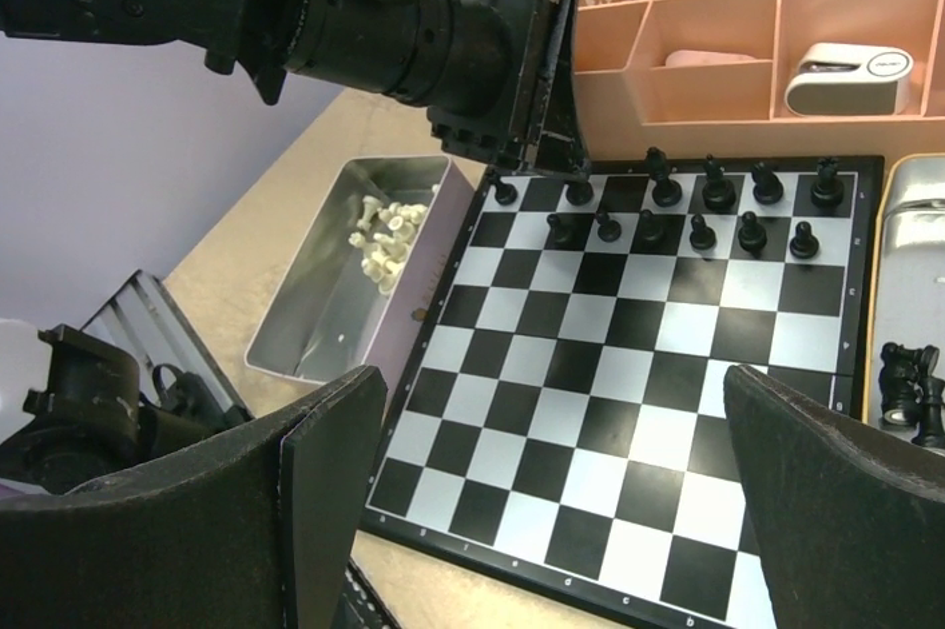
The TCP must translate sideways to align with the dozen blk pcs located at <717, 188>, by 10cm right.
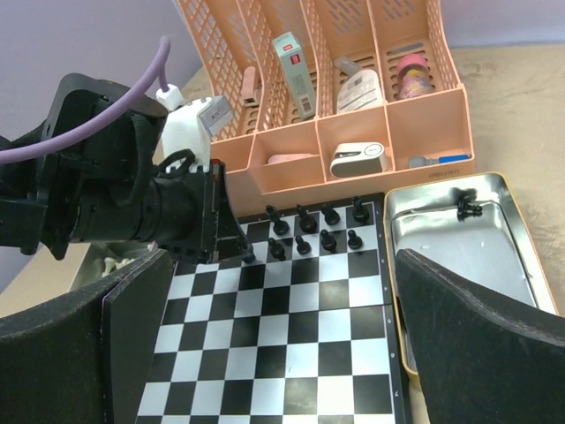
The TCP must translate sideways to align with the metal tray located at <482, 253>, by 19cm right.
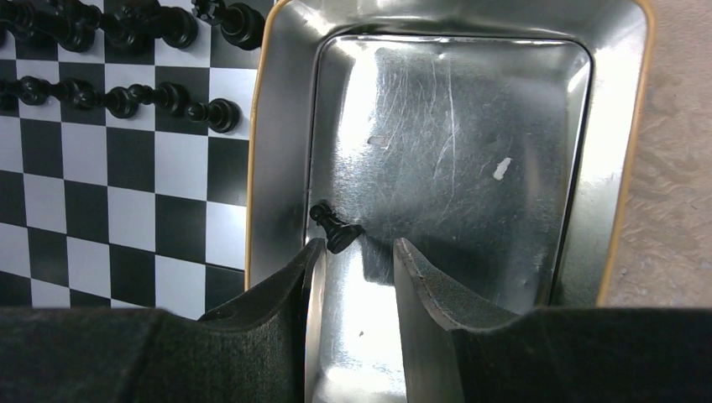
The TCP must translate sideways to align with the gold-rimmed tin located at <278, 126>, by 3cm left.
